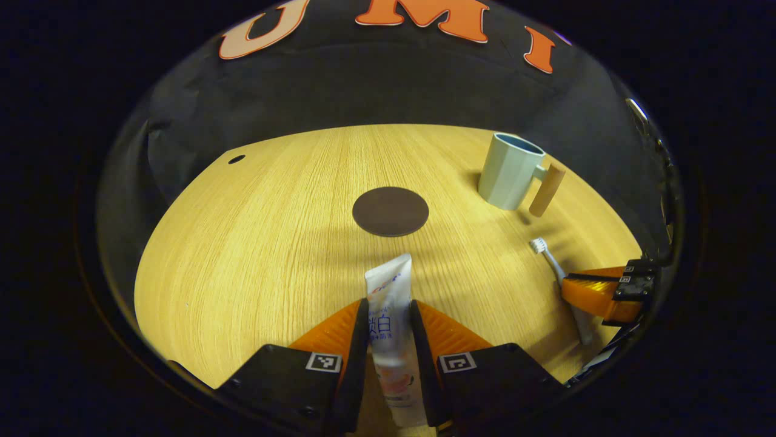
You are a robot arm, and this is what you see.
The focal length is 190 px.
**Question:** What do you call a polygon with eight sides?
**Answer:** An octagon

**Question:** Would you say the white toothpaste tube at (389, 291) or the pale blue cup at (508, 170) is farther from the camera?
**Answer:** The pale blue cup

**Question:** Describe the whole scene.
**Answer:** A gripper with orange and black fingers holds a white tube above a light wooden table. On the table are a dark round disc, a pale blue-green mug with a wooden-looking handle, and a toothbrush near another orange gripper part on the right. A dark backdrop with large orange and cream letters is behind the table.

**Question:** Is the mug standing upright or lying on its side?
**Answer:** The mug is standing upright.

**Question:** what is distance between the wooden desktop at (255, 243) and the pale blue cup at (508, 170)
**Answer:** About 326 mm

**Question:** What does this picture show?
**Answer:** It shows a wide-angle view of a gripper holding a white tube over a wooden table with a mug, a dark round disc and a toothbrush on it.

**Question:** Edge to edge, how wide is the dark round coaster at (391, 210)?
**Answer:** About 95 mm

